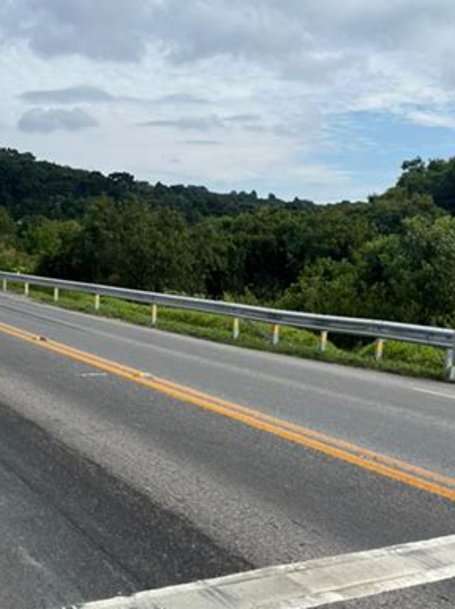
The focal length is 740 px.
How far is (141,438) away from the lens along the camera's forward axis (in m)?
7.05

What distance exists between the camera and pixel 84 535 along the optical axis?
4.50 metres

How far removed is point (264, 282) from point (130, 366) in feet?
198

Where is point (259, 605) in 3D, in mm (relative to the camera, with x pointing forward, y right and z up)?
(3667, 166, -1522)

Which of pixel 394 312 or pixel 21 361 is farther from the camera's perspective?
pixel 394 312

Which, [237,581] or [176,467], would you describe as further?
[176,467]

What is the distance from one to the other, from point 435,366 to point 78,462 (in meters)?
10.9

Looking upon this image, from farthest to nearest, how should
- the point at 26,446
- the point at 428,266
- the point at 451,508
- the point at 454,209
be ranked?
the point at 454,209, the point at 428,266, the point at 26,446, the point at 451,508

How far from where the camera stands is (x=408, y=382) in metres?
13.1

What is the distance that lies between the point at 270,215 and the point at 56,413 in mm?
70745

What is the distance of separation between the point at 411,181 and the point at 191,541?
3110 inches

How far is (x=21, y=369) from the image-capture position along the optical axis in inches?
428

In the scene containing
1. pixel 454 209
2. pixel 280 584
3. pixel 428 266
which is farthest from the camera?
pixel 454 209

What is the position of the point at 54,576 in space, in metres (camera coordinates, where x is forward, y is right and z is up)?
(3.90, -0.94, -1.48)

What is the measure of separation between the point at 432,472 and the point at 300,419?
7.18 feet

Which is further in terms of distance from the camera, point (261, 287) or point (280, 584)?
point (261, 287)

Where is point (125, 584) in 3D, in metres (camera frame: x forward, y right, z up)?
(3.82, -0.54, -1.49)

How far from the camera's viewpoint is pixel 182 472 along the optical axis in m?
5.98

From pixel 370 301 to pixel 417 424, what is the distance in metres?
22.7

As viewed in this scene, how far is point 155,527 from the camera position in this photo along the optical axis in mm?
4687

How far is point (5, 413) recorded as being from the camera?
779 cm

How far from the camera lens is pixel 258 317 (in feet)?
61.6

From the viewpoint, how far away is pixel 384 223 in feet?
215
